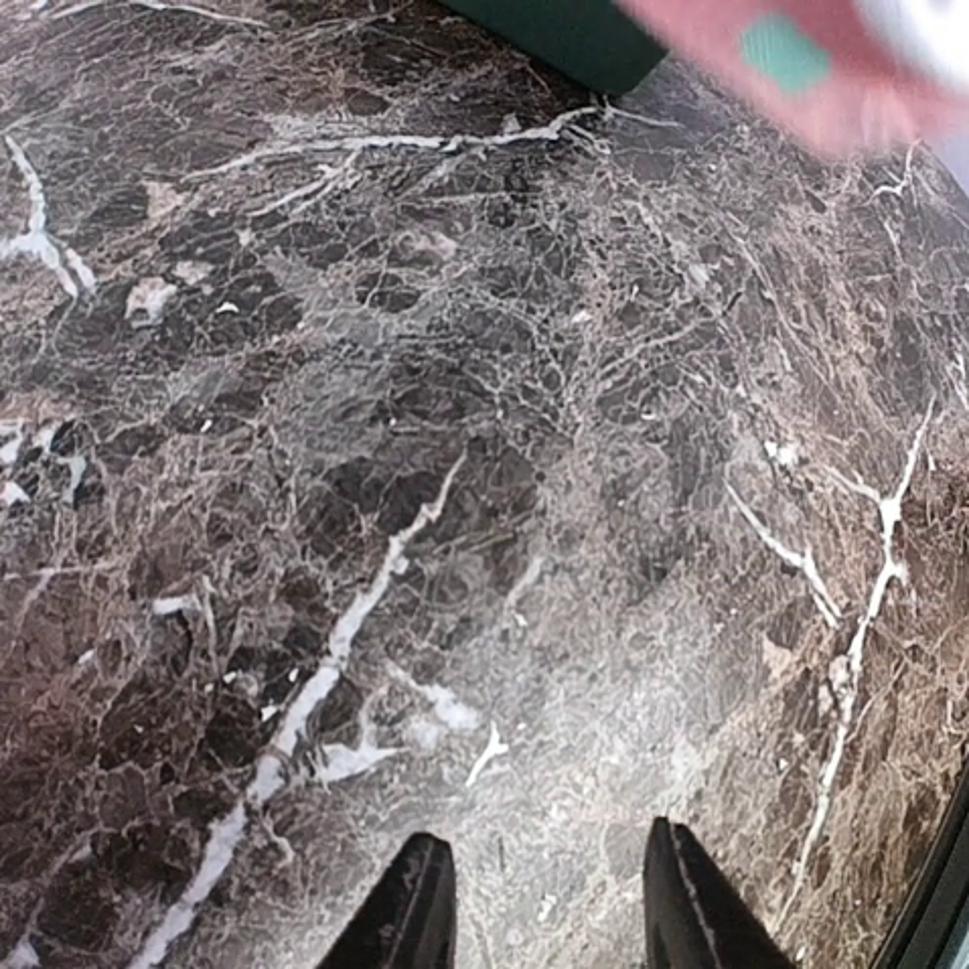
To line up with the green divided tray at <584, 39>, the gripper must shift right.
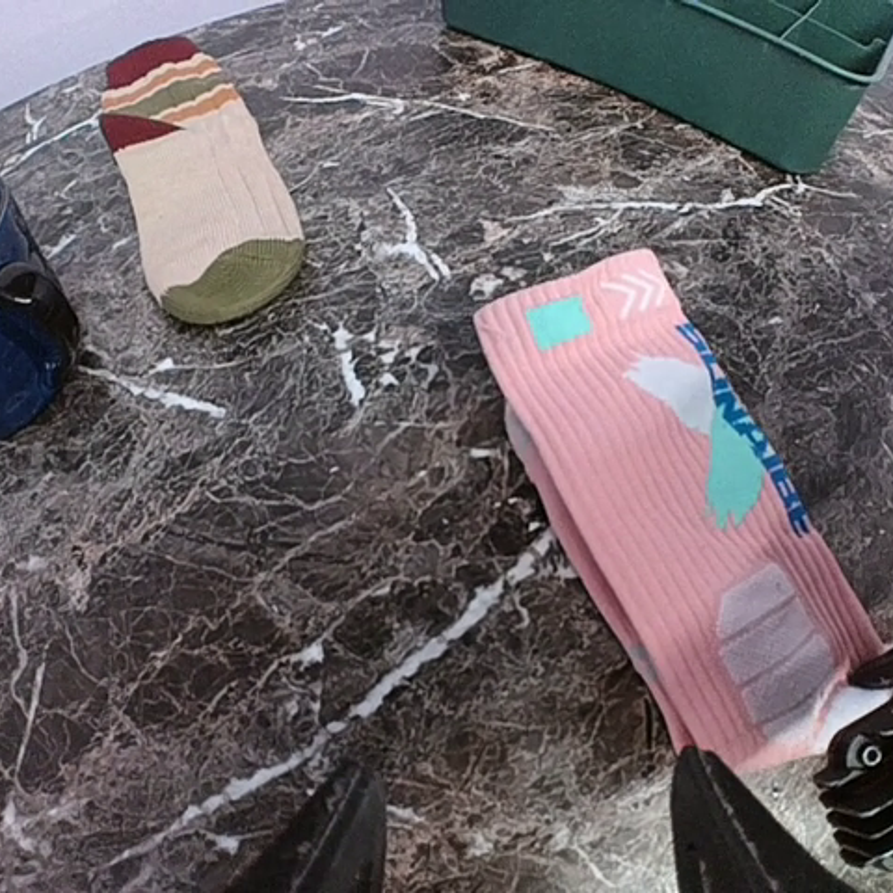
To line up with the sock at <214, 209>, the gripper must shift left.
